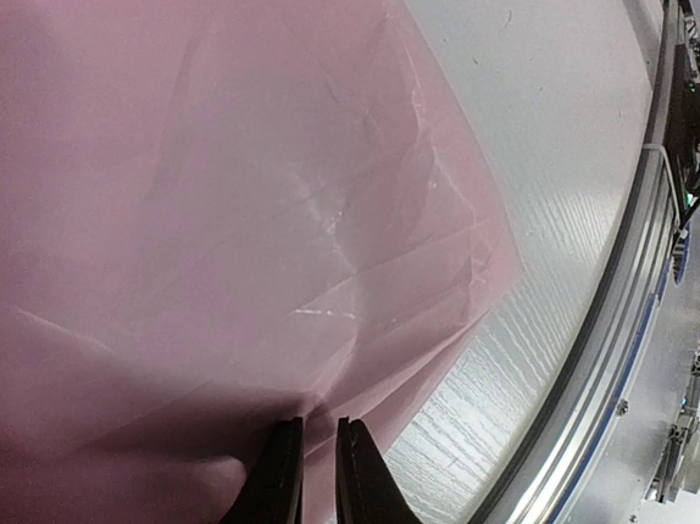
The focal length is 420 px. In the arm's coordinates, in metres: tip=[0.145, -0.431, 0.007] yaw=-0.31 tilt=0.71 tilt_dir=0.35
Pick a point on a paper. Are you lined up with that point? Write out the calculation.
Paper: at (189, 183)
Spot straight below the gripper: (313, 424)
Gap right in the picture ≈ -0.029 m
Gap up in the picture ≈ 0.061 m
Picture right, in the arm's axes = (cos(yaw), sin(yaw)) = (cos(-0.31), sin(-0.31)) = (0.952, -0.305)
Picture up, in the arm's axes = (-sin(yaw), cos(yaw)) = (0.305, 0.952)
Move = gap right · picture right + gap up · picture up = -0.029 · (0.952, -0.305) + 0.061 · (0.305, 0.952) = (-0.009, 0.067) m
Goal = tip + move = (0.145, -0.431) + (-0.009, 0.067) = (0.136, -0.364) m
Length of the move = √((-0.009)² + 0.067²) = 0.068 m
Lined up (within 0.02 m)? 0.068 ≥ 0.02, so no
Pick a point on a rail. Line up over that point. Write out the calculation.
Rail: at (628, 305)
Spot straight below the gripper: (313, 424)
Gap right in the picture ≈ 0.207 m
Gap up in the picture ≈ -0.001 m
Picture right, in the arm's axes = (cos(yaw), sin(yaw)) = (cos(-0.31), sin(-0.31)) = (0.952, -0.305)
Picture up, in the arm's axes = (-sin(yaw), cos(yaw)) = (0.305, 0.952)
Move = gap right · picture right + gap up · picture up = 0.207 · (0.952, -0.305) + (-0.001) · (0.305, 0.952) = (0.197, -0.064) m
Goal = tip + move = (0.145, -0.431) + (0.197, -0.064) = (0.342, -0.495) m
Length of the move = √(0.197² + (-0.064)²) = 0.207 m
Already lined up (within 0.02 m)? 0.207 ≥ 0.02, so no
